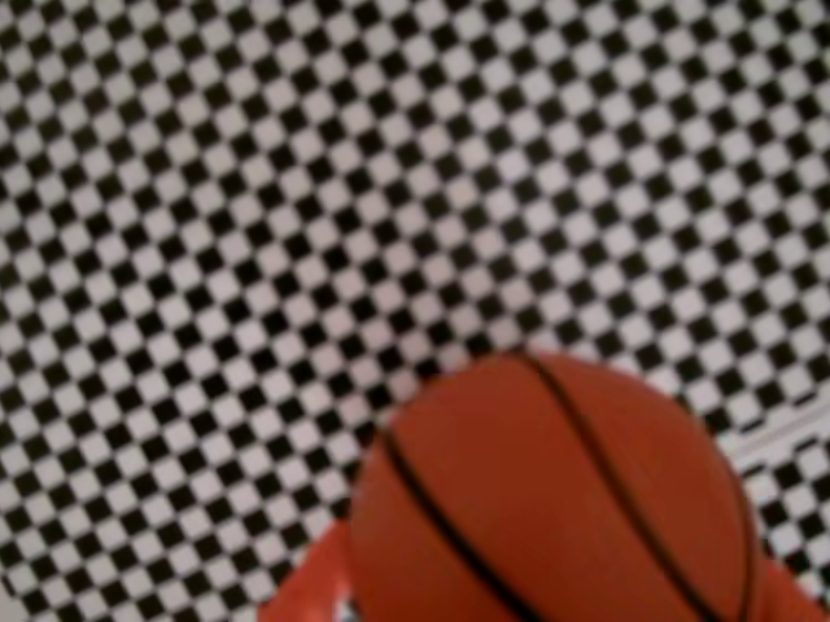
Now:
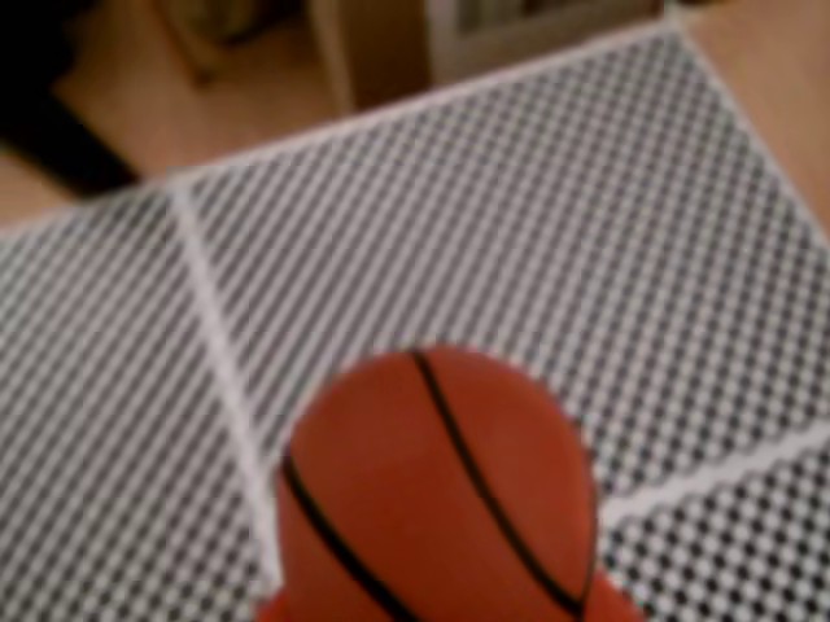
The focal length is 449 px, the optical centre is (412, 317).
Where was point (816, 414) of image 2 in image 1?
out of view
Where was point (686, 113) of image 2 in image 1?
out of view
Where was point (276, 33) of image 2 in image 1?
out of view
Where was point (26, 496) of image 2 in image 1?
out of view
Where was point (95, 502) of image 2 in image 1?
out of view
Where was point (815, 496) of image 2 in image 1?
out of view
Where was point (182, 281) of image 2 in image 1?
out of view
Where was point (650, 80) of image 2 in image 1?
out of view
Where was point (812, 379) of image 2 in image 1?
out of view
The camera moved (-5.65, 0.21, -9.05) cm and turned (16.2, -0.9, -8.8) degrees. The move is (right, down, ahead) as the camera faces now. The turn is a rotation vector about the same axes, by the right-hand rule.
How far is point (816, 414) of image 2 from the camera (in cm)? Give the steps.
Match in image 1: out of view, so can't triangulate
Estimated depth ≈ 19.3 cm
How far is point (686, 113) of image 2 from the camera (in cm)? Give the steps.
Match in image 1: out of view, so can't triangulate
Estimated depth ≈ 22.4 cm
